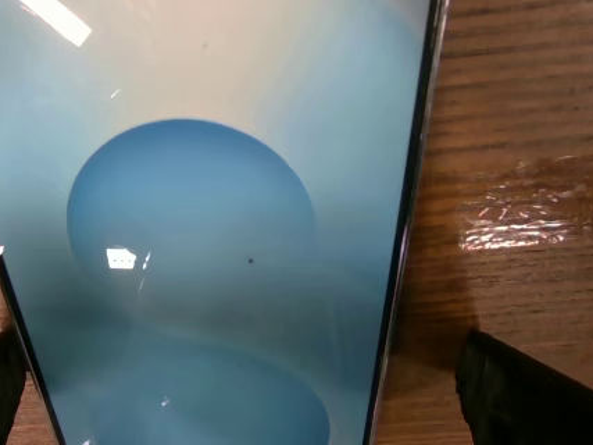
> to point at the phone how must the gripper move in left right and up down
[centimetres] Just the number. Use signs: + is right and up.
(-0.9, +5.7)
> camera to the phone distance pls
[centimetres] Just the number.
6.9
